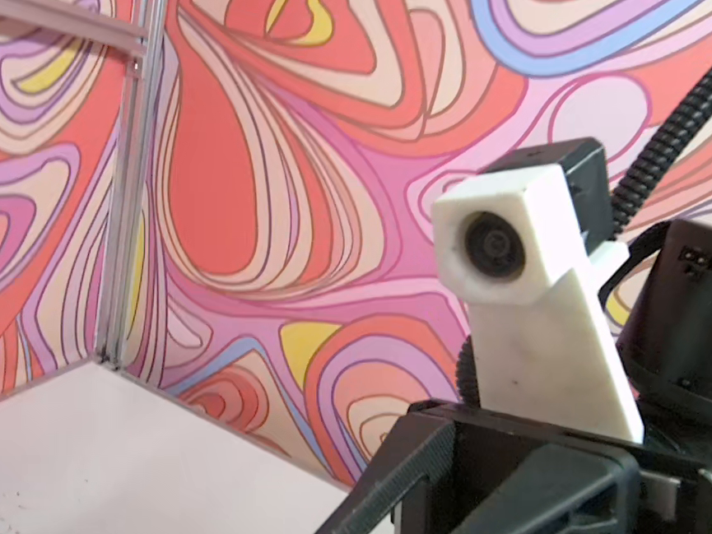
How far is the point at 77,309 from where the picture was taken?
809 millimetres

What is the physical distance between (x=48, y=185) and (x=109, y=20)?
0.211 metres

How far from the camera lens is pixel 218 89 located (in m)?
0.772

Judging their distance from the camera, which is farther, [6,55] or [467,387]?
[6,55]

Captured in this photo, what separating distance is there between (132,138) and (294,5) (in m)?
0.291

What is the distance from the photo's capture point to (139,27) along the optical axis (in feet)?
2.498

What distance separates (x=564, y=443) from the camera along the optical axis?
161 mm

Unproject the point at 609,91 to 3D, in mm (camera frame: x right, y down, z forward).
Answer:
(254, -163, 629)

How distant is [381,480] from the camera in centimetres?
15.7

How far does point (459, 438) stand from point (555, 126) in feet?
1.750

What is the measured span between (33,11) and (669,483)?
70.4 cm

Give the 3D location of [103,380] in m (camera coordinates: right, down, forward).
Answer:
(-0.383, 0.161, 0.780)

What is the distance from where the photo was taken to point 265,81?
29.47 inches

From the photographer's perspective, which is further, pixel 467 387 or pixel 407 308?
pixel 407 308

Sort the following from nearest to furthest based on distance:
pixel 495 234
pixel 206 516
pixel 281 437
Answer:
pixel 495 234 → pixel 206 516 → pixel 281 437

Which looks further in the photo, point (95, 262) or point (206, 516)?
point (95, 262)

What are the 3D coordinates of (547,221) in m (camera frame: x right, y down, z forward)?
(0.048, -0.010, 0.152)

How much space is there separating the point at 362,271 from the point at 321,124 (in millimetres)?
183

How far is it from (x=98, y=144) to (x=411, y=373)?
53.2cm

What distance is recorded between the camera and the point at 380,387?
2.478 feet

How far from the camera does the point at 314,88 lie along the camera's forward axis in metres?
0.727

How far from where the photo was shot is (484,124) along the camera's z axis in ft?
2.201

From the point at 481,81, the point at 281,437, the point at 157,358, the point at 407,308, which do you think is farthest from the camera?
the point at 157,358
